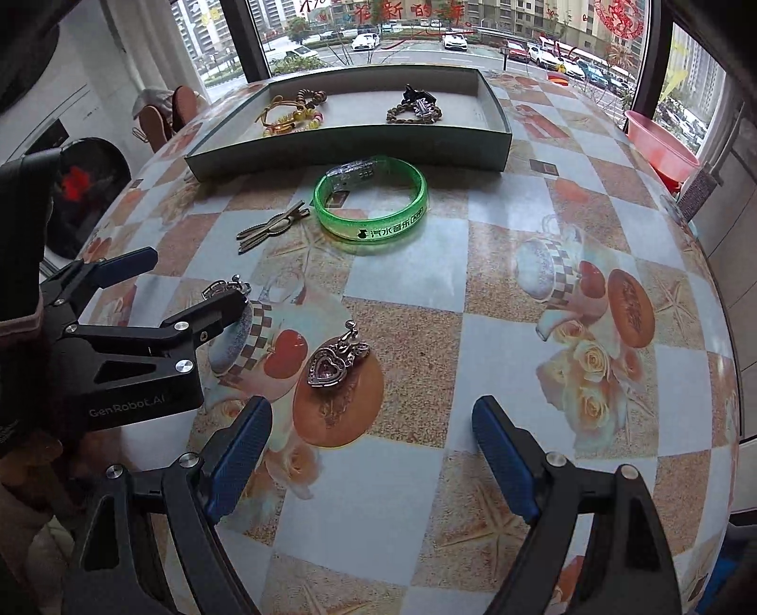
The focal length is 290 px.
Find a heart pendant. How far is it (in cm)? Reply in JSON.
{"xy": [327, 370], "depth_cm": 13.1}
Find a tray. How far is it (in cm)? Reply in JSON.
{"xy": [471, 135], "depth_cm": 16.2}
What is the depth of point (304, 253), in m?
0.170
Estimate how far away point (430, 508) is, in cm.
10.1
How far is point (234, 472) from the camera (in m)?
0.077
